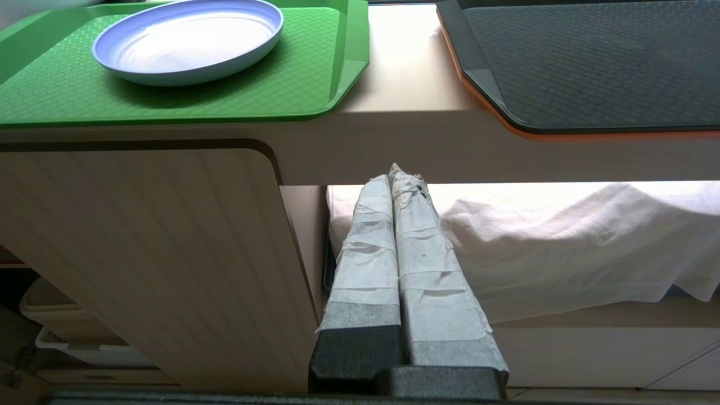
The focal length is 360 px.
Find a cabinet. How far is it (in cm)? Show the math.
Position in the image: (146, 252)
Opposite edges: (35, 270), (302, 270)
Size in pixels = 302 - 35 = 267 px
Actual size ≈ 39.4 cm
Depth = focal length * actual size / size in pixels = 360 * 39.4 / 267 = 53.1 cm
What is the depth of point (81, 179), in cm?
38.5
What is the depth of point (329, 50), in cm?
40.7
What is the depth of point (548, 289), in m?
0.680
